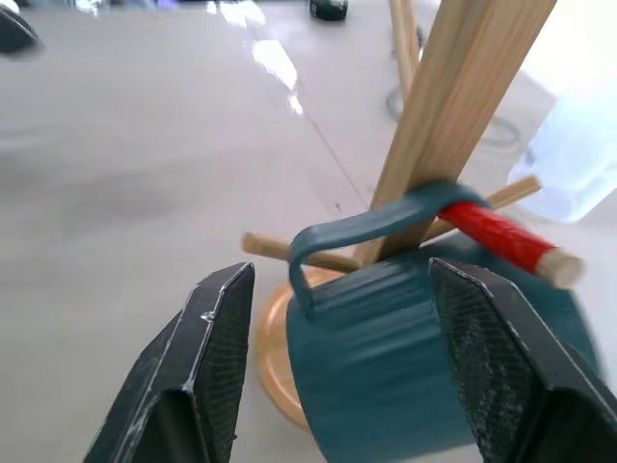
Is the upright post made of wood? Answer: Yes, the upright post looks like it is made of wood.
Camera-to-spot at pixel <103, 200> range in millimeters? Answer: 335
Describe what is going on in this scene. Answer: A dark teal mug-like object is near the gripper's two black fingers, next to a wooden stand with pegs sticking out of its post. The stand has a round wooden base and sits on a pale, shiny surface. A few blurry items, including something translucent on the right, are in the background.
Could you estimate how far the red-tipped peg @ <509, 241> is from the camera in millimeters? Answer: 111
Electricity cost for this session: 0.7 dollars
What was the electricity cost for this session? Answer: 0.7 dollars
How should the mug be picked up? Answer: Gently, keeping it level.
